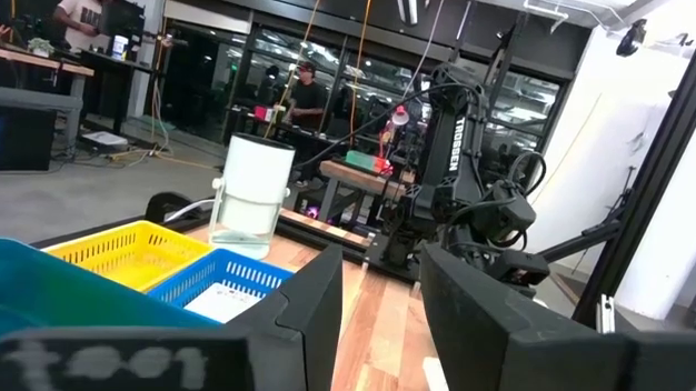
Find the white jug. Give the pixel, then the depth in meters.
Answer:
(252, 196), 0.588 meters

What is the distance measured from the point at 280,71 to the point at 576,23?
3.67 meters

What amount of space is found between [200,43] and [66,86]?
6.925 ft

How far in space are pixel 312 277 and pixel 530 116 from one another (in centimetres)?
493.0

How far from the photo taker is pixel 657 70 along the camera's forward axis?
358.8 centimetres

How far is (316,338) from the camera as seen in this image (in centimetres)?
6.1

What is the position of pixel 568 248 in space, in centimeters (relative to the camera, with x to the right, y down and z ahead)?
(40.3, 9.7, 64.7)

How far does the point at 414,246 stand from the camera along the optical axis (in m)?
0.71

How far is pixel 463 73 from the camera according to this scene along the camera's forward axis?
0.65 m

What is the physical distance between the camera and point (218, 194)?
604 mm

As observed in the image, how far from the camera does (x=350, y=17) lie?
4.74m

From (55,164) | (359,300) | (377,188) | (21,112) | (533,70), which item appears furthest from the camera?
(533,70)

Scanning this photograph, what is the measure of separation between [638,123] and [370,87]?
3002 mm

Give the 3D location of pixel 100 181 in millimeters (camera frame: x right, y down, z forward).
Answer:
(-2213, -123, 3222)

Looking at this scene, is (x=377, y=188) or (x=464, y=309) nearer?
(x=464, y=309)

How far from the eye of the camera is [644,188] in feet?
2.01

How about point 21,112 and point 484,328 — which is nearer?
point 484,328

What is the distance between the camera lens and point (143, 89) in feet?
16.88
